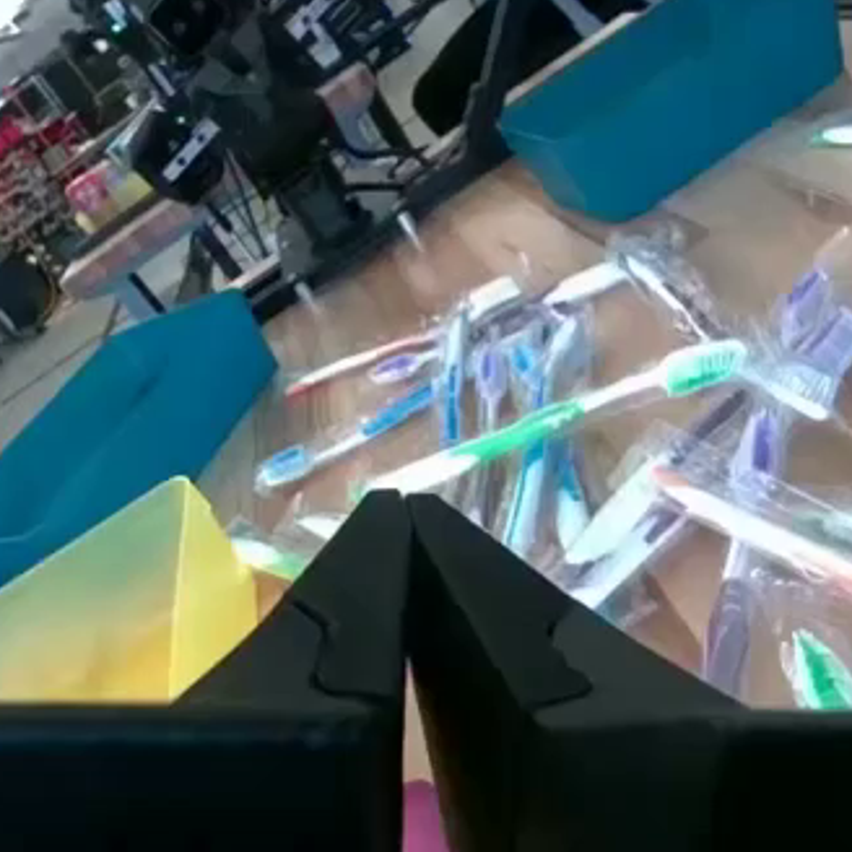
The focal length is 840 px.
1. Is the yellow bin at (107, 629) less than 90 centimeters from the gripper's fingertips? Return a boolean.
true
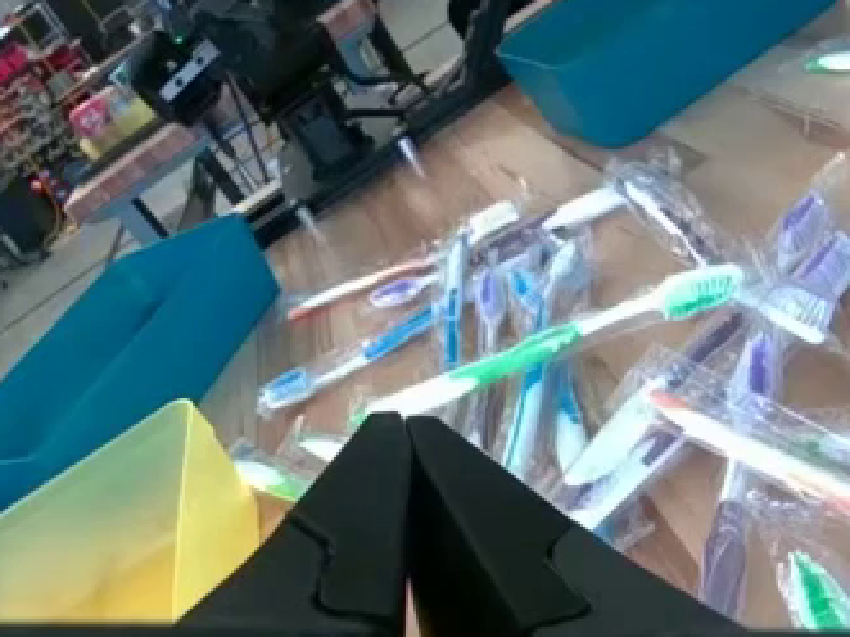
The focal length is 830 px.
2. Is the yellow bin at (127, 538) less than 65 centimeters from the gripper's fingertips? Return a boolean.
true
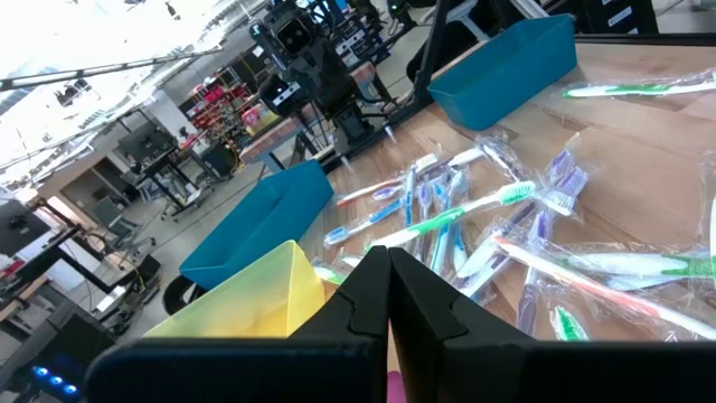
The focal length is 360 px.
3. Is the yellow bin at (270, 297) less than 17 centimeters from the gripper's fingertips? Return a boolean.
false
